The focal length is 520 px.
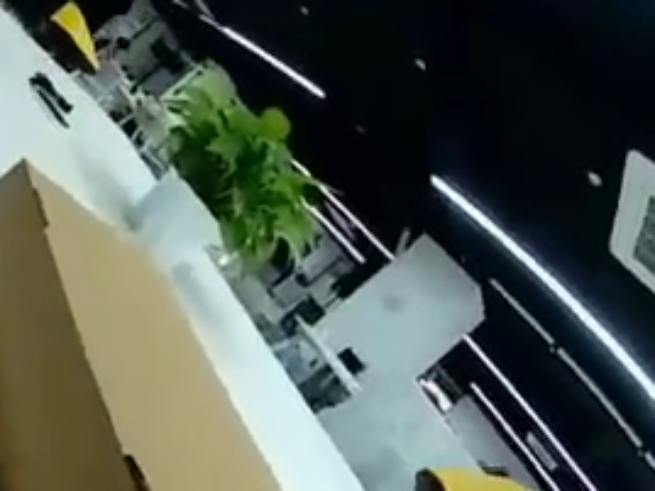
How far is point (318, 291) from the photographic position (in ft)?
17.48

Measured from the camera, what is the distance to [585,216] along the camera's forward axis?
3.08m

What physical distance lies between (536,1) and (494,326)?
3.97 metres

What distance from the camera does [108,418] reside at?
0.531ft

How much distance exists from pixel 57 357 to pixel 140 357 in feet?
0.16

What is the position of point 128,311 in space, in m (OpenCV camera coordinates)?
(-0.107, 0.037, 0.262)

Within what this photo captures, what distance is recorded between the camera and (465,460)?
1150 mm

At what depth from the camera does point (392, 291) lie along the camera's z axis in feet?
17.44

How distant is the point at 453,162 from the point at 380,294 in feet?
5.43

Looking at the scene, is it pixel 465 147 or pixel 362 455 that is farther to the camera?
pixel 465 147

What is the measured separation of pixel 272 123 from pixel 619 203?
92.77 inches

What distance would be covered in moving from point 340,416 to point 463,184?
348.5 centimetres

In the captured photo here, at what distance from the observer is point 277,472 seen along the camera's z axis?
0.63 m

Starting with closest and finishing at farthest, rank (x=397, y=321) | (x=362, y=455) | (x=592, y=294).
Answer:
(x=362, y=455), (x=592, y=294), (x=397, y=321)

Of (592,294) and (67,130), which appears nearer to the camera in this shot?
(67,130)

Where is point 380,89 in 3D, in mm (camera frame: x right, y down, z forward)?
(508, -1358, 4391)

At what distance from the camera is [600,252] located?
318.5 cm

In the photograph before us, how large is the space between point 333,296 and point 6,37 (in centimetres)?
446.9

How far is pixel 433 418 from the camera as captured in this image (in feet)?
4.04

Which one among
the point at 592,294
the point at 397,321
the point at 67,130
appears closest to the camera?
the point at 67,130

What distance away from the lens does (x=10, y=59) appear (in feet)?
3.06

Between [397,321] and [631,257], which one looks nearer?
[631,257]

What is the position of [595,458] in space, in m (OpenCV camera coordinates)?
(3.225, 2.326, 4.954)
